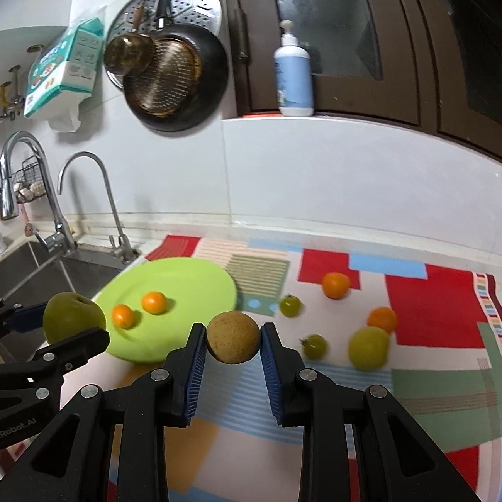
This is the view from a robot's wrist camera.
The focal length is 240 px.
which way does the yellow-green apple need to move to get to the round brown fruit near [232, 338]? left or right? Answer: Left.
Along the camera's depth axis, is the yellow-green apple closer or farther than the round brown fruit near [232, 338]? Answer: Farther.
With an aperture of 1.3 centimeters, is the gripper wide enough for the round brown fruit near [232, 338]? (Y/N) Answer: N.
